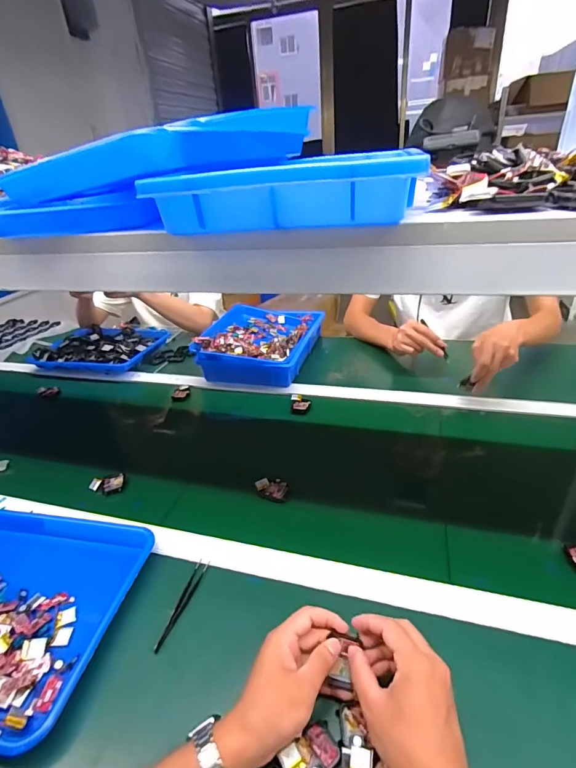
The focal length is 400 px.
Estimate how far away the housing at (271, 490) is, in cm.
64.8
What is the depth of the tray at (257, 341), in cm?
107.1
